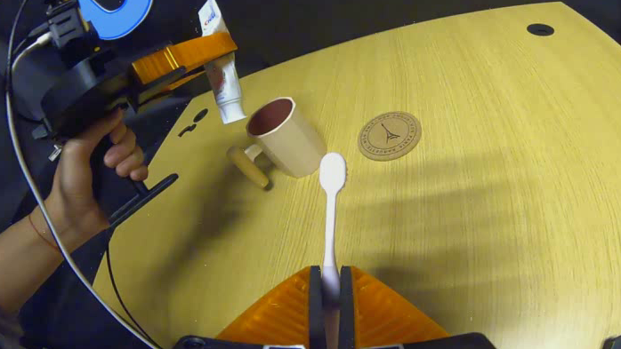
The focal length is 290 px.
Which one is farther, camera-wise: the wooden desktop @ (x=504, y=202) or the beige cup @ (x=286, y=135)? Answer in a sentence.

In this photo, of the wooden desktop @ (x=504, y=202) and the beige cup @ (x=286, y=135), the more distant one is the beige cup.

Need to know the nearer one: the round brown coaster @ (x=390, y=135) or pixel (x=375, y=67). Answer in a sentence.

Of pixel (x=375, y=67) and the round brown coaster @ (x=390, y=135), the one nearer the lens is the round brown coaster @ (x=390, y=135).

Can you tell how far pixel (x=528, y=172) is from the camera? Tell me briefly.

The depth of pixel (x=528, y=172) is 0.242 metres.

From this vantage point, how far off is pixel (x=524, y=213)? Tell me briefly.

The camera is separated from pixel (x=524, y=213) by 0.223 metres.

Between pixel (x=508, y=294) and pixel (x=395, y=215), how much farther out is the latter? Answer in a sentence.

From the camera, pixel (x=395, y=215) is more distant than pixel (x=508, y=294) by 0.114 metres.

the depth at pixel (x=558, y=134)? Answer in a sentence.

The estimated depth of pixel (x=558, y=134) from the camera is 0.240 metres.

